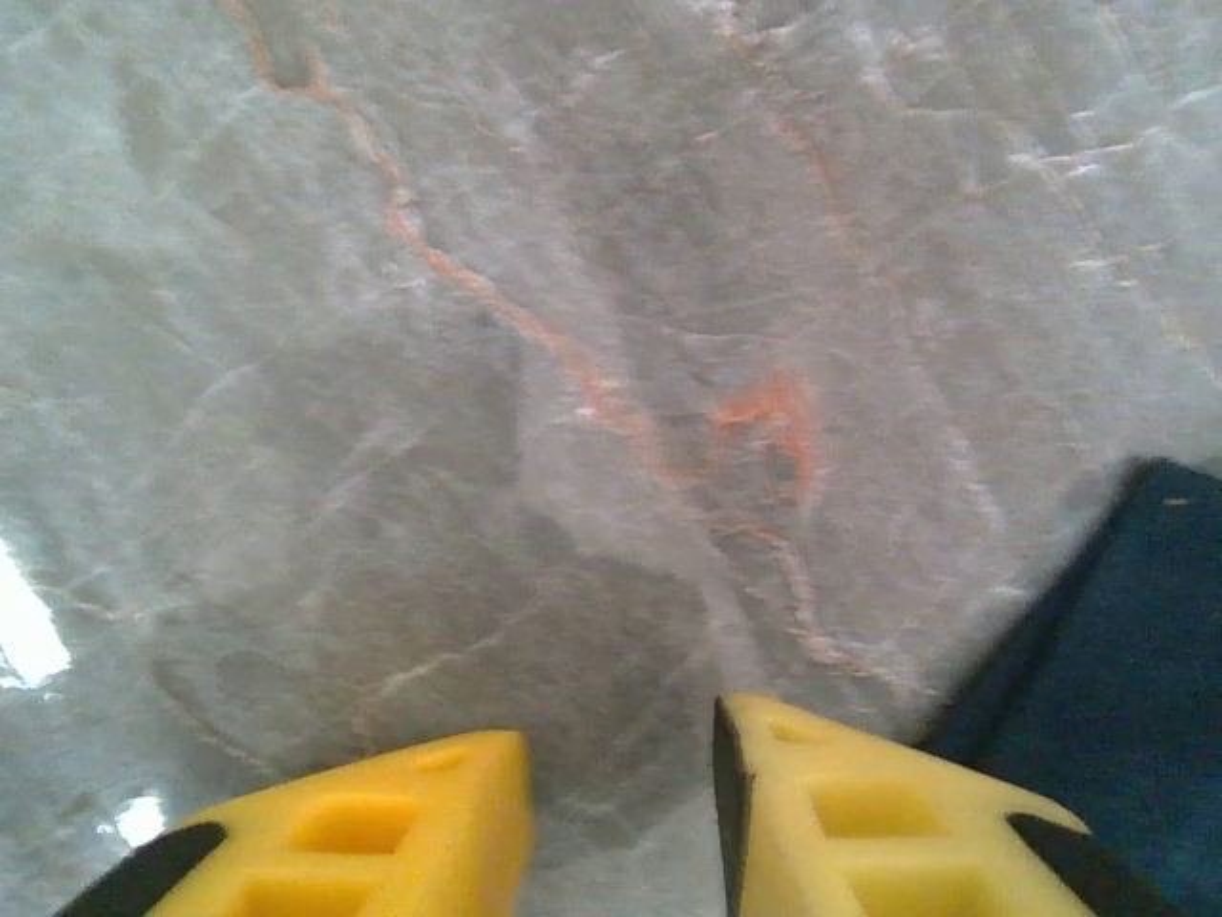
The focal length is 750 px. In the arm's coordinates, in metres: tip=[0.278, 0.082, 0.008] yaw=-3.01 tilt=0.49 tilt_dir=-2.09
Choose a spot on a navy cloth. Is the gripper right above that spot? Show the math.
Navy cloth: pixel (1127, 650)
Going straight down, the gripper lands at: (606, 732)
Gap right in the image ≈ 0.074 m
Gap up in the image ≈ 0.005 m
Image right, in the arm's axes = (cos(yaw), sin(yaw)) = (cos(-3.01), sin(-3.01)) = (-0.991, -0.131)
Image up, in the arm's axes = (-sin(yaw), cos(yaw)) = (0.131, -0.991)
Move = gap right × image right + gap up × image up = 0.074 × (-0.991, -0.131) + 0.005 × (0.131, -0.991) = (-0.073, -0.015) m
Goal = tip + move = (0.278, 0.082) + (-0.073, -0.015) = (0.205, 0.067) m
Distance to move = √((-0.073)² + (-0.015)²) = 0.075 m
Lined up (within 0.02 m)? 0.075 ≥ 0.02, so no
